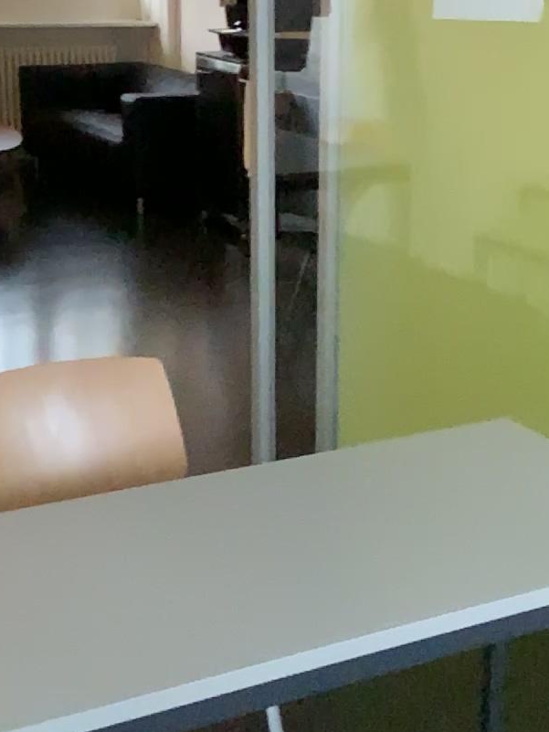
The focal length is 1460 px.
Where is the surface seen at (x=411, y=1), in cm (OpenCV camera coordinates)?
(32, -85, 335)

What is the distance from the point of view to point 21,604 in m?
1.92

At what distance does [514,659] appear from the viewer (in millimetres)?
3280

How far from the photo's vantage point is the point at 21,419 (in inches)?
101

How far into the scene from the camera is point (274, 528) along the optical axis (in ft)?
7.08

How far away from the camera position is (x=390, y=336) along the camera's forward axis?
3.57m

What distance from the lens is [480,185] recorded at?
11.7ft

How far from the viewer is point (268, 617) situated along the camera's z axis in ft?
6.19

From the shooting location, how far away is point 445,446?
2.49 metres

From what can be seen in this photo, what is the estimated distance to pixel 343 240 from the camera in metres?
3.43
